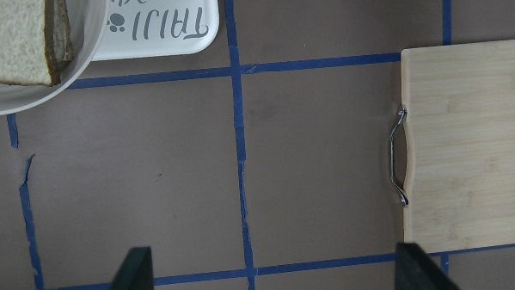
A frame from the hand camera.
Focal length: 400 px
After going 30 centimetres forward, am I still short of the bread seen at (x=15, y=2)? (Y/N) N.
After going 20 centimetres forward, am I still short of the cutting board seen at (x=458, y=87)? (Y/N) Y.
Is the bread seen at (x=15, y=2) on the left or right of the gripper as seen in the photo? left
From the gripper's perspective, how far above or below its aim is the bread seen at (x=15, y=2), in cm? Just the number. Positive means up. 11.8
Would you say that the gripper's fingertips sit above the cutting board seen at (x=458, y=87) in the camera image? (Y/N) N.
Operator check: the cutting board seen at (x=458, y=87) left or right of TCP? right
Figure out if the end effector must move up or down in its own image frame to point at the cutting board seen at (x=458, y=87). up
